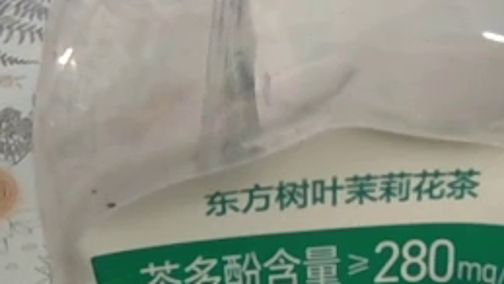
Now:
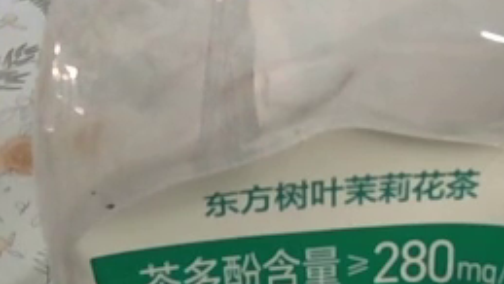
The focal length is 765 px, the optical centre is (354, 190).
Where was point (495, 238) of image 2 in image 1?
moved
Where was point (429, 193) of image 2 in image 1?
moved
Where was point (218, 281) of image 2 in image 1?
moved
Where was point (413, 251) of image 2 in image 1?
moved
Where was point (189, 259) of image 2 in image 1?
moved
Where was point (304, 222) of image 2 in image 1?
moved
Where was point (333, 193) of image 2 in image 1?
moved
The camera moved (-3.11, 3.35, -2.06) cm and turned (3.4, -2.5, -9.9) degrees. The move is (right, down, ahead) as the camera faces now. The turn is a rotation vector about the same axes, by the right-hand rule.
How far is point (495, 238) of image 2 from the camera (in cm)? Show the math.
Match in image 1: it moved, so can't triangulate
Depth ≈ 6.8 cm
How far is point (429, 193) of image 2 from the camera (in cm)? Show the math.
Match in image 1: it moved, so can't triangulate
Depth ≈ 6.7 cm
